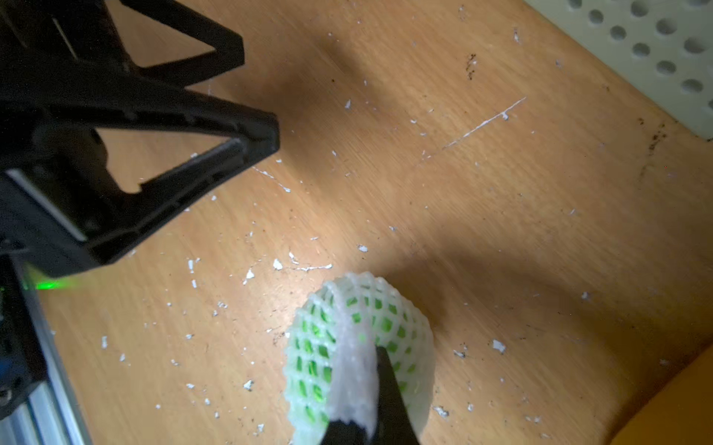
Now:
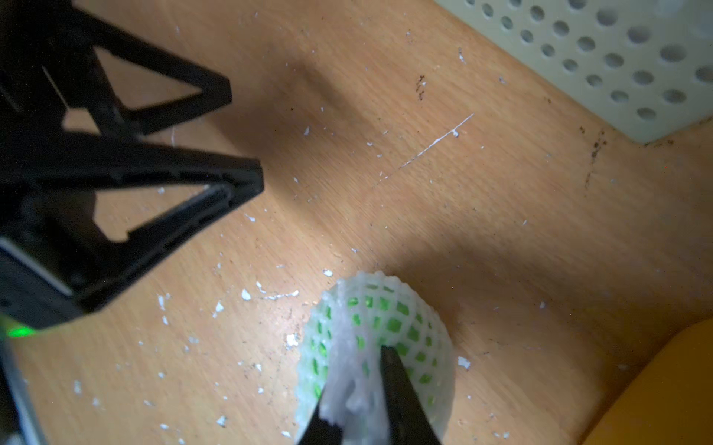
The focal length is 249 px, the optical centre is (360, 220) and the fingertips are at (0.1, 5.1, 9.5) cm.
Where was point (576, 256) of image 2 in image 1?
[624, 249]
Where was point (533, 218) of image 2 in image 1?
[582, 208]
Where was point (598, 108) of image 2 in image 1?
[661, 98]
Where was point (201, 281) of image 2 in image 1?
[232, 248]
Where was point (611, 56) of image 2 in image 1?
[693, 43]
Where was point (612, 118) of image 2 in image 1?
[676, 110]
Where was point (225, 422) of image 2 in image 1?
[251, 386]
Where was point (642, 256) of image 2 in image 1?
[695, 253]
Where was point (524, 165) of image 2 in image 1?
[576, 154]
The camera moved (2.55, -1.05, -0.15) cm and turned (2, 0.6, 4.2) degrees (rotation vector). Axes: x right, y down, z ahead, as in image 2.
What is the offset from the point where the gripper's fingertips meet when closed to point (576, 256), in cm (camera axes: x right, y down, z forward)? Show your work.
Match in image 1: (624, 249)
Lens distortion: small
Without the rotation = (624, 249) rotated by (-2, -0.6, -4.2) degrees = (621, 238)
Parallax in x = 621 - 576 = 45 px
Pixels from centre = 621 - 360 = 261 px
Depth = (focal length * move right - pixels from centre * move ahead) / parallax = (249 * 2.55 - 261 * (-0.15)) / 45 = (634.95 - (-39.15)) / 45 = 674.1 / 45 = 15.0 cm
Right of the camera = (x - centre x) * depth / focal length = (576 - 360) * 15.0 / 249 = 13.0 cm
Down from the camera = (y - centre y) * depth / focal length = (256 - 220) * 15.0 / 249 = 2.2 cm
From the fingertips = (right, down, depth) - fingertips = (13.0, 2.2, 15.0) - (0.1, 5.1, 9.5) = (12.9, -2.9, 5.5) cm
Would closing now pinch that exact spot? no
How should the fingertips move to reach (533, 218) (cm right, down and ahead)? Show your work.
Match in image 1: (582, 208)
Lens distortion: small
Without the rotation = (582, 208) rotated by (-2, -0.6, -4.2) degrees = (576, 201)
Parallax in x = 576 - 533 = 43 px
Pixels from centre = 576 - 360 = 216 px
Depth = (focal length * move right - pixels from centre * move ahead) / parallax = (249 * 2.55 - 216 * (-0.15)) / 43 = (634.95 - (-32.4)) / 43 = 667.35 / 43 = 15.5 cm
Right of the camera = (x - centre x) * depth / focal length = (533 - 360) * 15.5 / 249 = 10.8 cm
Down from the camera = (y - centre y) * depth / focal length = (218 - 220) * 15.5 / 249 = -0.1 cm
From the fingertips = (right, down, depth) - fingertips = (10.8, -0.1, 15.5) - (0.1, 5.1, 9.5) = (10.7, -5.2, 6.0) cm
Would closing now pinch that exact spot? no
